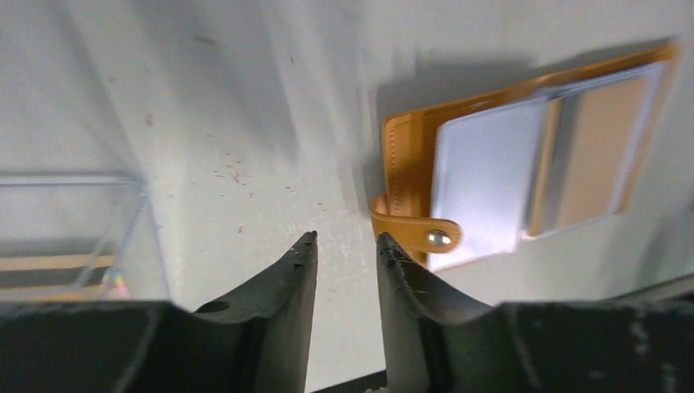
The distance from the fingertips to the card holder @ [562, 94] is 5.1 inches.
